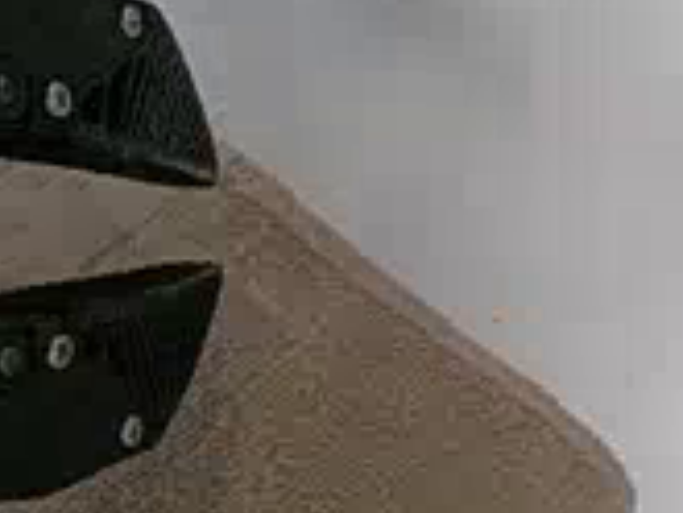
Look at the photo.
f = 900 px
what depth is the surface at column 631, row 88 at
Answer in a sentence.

The z-distance from the camera to the surface at column 631, row 88 is 38.4 cm.

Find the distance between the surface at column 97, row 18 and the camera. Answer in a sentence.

The surface at column 97, row 18 lies at roughly 17.1 cm from the camera.

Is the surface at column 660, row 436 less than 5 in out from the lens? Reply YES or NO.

NO

